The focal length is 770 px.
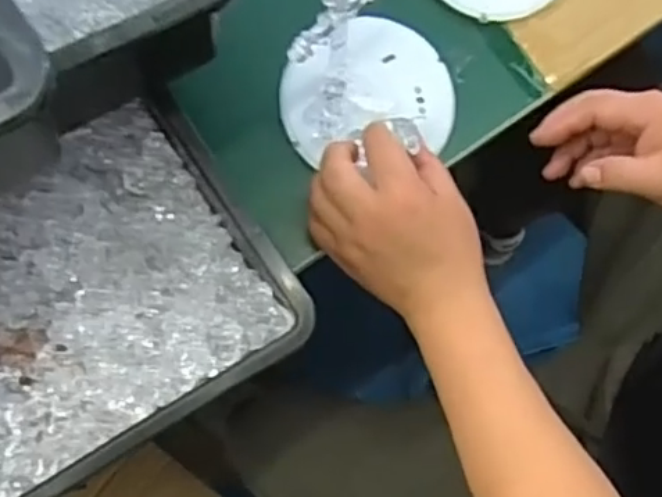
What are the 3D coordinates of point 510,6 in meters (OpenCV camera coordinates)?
(0.146, -0.190, 0.663)

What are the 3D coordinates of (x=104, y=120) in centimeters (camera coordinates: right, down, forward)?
(-15.5, -8.3, 56.6)

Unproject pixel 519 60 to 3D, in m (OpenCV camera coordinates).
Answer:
(0.155, -0.147, 0.658)

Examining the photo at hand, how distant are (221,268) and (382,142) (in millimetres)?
143

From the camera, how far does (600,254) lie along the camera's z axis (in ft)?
2.66

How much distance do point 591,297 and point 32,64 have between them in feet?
2.05

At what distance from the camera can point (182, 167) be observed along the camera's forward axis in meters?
0.56

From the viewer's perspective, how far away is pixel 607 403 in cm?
66.9

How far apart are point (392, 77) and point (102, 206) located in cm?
24.5

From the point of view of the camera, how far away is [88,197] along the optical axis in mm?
570

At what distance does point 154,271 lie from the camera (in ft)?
1.90

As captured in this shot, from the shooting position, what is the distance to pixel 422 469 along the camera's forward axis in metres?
0.67

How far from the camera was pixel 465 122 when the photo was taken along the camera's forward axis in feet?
2.08

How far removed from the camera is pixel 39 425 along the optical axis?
52.0 cm

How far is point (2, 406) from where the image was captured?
52.1 centimetres

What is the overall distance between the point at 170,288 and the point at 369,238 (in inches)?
5.87

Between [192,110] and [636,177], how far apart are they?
364mm
